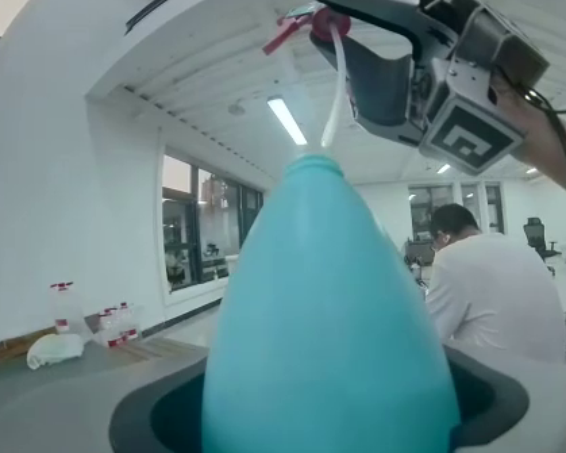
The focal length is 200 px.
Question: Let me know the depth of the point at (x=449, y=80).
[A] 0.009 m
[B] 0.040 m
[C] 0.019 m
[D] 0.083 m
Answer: D

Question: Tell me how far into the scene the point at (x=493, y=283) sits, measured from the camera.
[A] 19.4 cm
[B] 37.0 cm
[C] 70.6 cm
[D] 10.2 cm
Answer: B

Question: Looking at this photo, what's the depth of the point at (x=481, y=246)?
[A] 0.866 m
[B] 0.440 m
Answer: B

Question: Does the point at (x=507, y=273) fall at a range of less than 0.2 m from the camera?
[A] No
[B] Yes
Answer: A

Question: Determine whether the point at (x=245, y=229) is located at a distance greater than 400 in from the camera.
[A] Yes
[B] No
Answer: B

